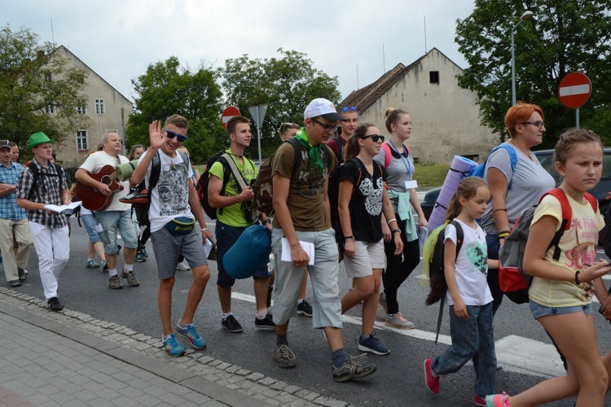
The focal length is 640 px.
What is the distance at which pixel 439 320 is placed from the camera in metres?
4.19

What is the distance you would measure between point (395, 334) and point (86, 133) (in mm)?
63554

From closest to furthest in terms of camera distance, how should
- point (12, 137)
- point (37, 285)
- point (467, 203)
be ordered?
1. point (467, 203)
2. point (37, 285)
3. point (12, 137)

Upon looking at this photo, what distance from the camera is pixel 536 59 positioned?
30078 millimetres

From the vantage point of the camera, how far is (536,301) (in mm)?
3143

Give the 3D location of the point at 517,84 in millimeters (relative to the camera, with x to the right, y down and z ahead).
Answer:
(10156, -5712, 30656)

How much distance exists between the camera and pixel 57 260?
6.88m

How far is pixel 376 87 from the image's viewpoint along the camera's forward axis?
5388 cm

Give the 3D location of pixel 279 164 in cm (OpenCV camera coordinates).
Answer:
(-18, -26, 439)

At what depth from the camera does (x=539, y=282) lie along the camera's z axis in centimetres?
314

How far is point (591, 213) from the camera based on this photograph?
10.3 feet

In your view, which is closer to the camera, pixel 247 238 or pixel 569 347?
pixel 569 347

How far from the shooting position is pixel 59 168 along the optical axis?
289 inches

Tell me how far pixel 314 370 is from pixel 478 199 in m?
1.78

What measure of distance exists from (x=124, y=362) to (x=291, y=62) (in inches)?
2261

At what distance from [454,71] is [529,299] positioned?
154 feet

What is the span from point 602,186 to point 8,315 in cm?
833

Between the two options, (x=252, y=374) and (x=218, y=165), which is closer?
(x=252, y=374)

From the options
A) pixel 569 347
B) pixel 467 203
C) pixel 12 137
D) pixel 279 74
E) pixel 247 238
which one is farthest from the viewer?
pixel 279 74

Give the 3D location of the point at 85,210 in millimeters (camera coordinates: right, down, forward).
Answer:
(-3198, 100, 9297)

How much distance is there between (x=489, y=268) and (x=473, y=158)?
146 ft

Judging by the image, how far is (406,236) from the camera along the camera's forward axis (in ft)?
18.4

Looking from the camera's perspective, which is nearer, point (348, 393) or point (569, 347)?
point (569, 347)
